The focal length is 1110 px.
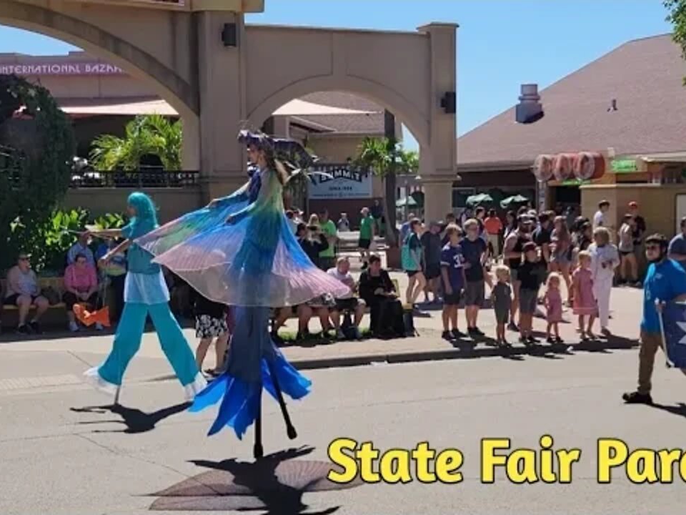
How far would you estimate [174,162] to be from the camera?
32.0 metres

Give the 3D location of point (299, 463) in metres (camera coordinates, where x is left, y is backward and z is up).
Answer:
(0.31, -8.05, -1.49)

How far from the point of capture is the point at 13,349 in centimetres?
1461

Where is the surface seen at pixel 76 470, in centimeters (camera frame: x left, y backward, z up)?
(191, -803, -153)

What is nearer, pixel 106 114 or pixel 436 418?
pixel 436 418

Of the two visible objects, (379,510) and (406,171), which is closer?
(379,510)

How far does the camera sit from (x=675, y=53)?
42.1 metres

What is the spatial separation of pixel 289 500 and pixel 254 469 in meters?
0.84

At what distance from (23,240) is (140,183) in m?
3.24

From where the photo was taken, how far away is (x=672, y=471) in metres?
7.80

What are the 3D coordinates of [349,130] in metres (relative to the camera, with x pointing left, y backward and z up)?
(-0.31, -50.41, 5.74)

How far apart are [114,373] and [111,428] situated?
993 mm

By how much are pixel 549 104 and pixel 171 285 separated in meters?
29.7

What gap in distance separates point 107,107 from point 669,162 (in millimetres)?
15652

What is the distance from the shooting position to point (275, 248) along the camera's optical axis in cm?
814

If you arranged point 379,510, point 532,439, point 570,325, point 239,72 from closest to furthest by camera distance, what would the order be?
1. point 379,510
2. point 532,439
3. point 570,325
4. point 239,72

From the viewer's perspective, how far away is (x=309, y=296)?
8103 mm

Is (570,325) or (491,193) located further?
(491,193)

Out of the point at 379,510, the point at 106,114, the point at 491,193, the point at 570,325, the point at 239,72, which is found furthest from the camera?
the point at 491,193

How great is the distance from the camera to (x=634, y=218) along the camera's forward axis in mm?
22463

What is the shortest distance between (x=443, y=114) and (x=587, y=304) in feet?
25.5

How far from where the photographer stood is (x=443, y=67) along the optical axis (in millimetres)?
22113

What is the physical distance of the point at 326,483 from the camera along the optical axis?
7.50m
